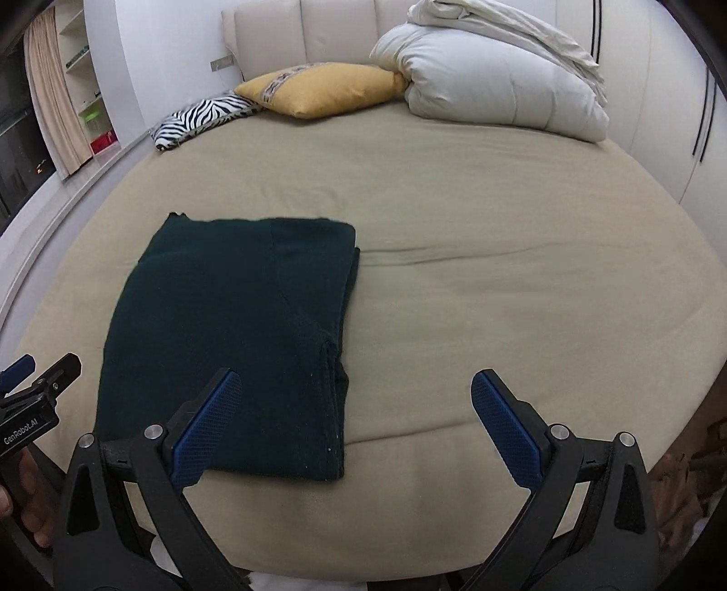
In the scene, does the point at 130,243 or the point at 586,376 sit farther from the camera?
the point at 130,243

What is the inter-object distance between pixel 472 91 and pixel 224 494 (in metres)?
0.72

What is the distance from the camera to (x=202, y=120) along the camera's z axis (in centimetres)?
60.8

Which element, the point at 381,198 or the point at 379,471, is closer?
the point at 379,471

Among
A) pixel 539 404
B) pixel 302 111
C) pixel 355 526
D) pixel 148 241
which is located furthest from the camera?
pixel 302 111

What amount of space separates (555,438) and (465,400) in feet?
0.44

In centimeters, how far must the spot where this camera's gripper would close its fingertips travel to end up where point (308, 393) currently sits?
6.6

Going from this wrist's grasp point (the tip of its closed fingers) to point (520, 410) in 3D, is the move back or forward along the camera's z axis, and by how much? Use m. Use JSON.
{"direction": "back", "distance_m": 0.051}

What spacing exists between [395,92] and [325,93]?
23.2 cm

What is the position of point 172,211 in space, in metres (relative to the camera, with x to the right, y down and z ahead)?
(-0.304, -0.134, 0.382)

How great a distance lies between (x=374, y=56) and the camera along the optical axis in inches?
25.64

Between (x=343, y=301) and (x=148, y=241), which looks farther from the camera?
(x=148, y=241)

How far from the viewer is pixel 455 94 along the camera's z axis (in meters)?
0.45

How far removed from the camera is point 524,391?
0.19m

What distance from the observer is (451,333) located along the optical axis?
225mm

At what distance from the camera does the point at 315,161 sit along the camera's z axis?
425 mm

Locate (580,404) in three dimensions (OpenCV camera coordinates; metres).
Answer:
(0.195, 0.098, 0.169)

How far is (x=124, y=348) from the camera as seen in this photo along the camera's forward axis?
194 mm

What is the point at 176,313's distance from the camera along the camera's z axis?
0.723 feet

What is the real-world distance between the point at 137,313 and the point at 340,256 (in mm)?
216

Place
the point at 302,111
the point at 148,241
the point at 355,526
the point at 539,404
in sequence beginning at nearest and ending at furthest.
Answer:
the point at 355,526, the point at 539,404, the point at 148,241, the point at 302,111

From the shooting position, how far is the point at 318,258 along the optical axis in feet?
0.88

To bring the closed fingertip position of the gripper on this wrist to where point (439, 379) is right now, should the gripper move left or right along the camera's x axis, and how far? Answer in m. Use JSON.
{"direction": "right", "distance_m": 0.064}

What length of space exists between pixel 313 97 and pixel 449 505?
27.56 inches

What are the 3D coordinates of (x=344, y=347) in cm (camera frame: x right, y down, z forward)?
(-0.9, 4.5, 22.3)

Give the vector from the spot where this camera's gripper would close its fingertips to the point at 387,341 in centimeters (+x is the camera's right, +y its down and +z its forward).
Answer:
(2.5, 0.4, 9.5)

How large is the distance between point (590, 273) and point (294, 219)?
1.196 ft
